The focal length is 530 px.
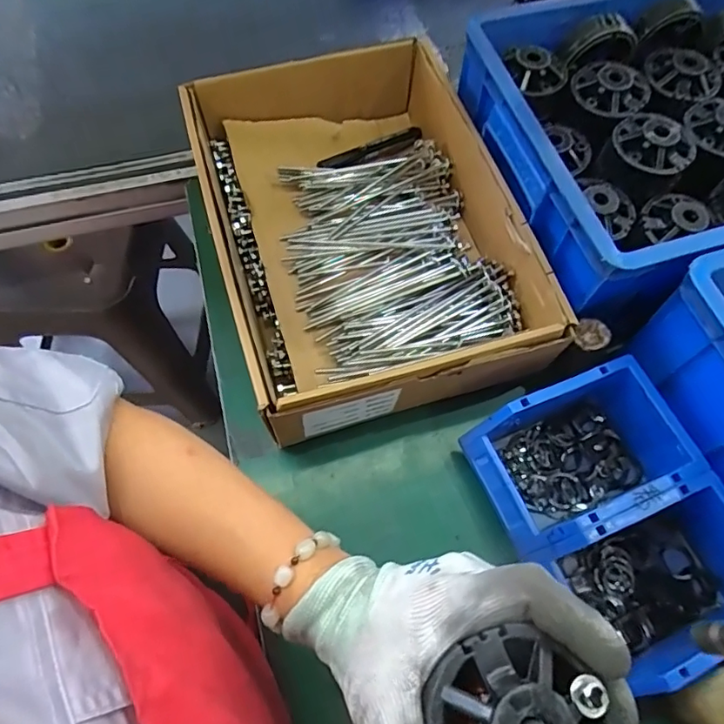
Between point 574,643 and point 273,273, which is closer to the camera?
point 574,643

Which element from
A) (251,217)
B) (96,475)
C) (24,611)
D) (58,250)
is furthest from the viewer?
(58,250)

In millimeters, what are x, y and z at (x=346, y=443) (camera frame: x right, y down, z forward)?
(-14, 74, 484)

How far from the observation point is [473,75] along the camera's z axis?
516 mm

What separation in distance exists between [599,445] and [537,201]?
0.225m

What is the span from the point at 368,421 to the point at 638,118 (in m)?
0.375

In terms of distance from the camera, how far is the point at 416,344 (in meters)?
0.464

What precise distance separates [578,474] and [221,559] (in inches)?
12.68

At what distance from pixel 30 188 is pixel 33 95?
20.5cm

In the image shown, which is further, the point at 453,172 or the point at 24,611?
the point at 453,172

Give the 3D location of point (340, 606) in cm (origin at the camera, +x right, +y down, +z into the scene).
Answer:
(-1.1, 12.1, 26.3)

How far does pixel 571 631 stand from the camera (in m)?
0.212

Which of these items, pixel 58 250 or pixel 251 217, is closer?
pixel 251 217

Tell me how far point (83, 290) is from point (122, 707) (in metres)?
0.855

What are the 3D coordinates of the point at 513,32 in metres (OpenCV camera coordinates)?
(0.150, -0.326, 0.525)

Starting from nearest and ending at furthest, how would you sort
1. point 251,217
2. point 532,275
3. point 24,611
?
1. point 24,611
2. point 532,275
3. point 251,217

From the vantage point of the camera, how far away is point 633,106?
19.69 inches

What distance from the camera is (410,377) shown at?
1.343 feet

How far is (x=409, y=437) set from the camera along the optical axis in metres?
0.490

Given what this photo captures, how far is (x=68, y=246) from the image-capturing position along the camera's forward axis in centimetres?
88.5

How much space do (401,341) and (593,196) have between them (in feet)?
0.728

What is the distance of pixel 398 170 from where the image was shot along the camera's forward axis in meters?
0.557

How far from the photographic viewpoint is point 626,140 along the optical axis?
0.481 m
